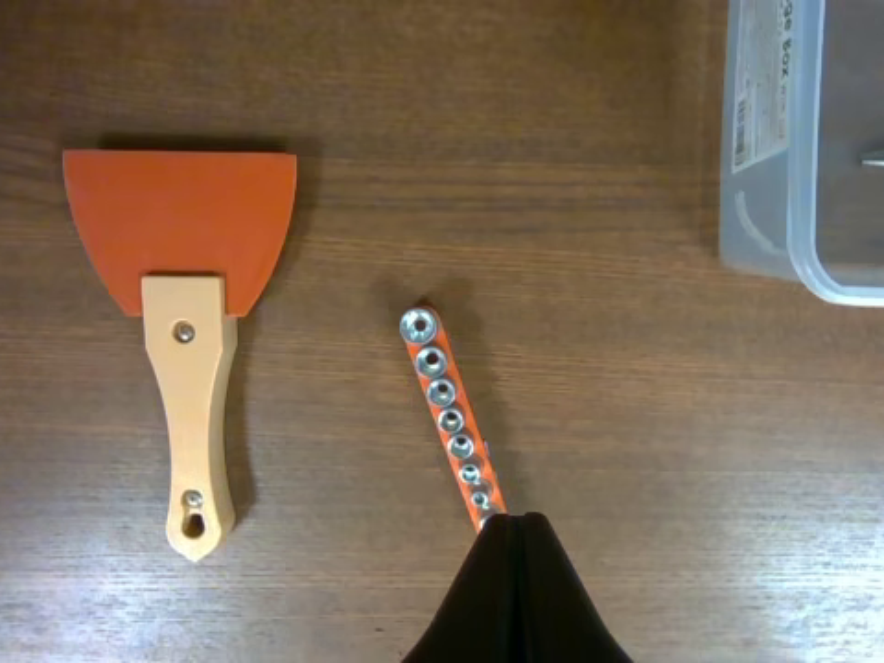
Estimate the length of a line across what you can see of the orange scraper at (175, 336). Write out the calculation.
Physical size ~ 17.5 cm
Edges: (171, 545), (179, 151)
Size in pixels = sqrt((179 - 171)**2 + (545 - 151)**2) = 394 px
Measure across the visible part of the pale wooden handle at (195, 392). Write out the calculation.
Physical size ~ 12.3 cm
Edges: (185, 277), (210, 550)
Size in pixels = sqrt((210 - 185)**2 + (550 - 277)**2) = 274 px
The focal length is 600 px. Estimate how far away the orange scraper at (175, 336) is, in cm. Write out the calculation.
Distance from the camera = focal length * physical size / size in pixels = 600 * 17.5 / 394 = 26.6 cm
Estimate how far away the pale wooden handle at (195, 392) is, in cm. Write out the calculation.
Distance from the camera = focal length * physical size / size in pixels = 600 * 12.3 / 274 = 26.9 cm
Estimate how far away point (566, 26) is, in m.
0.267
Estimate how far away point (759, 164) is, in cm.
21.7
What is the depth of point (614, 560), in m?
0.294
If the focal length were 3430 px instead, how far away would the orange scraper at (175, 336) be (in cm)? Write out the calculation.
Distance from the camera = focal length * physical size / size in pixels = 3430 * 17.5 / 394 = 152.3 cm
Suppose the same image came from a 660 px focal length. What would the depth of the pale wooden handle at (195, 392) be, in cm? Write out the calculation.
Distance from the camera = focal length * physical size / size in pixels = 660 * 12.3 / 274 = 29.6 cm
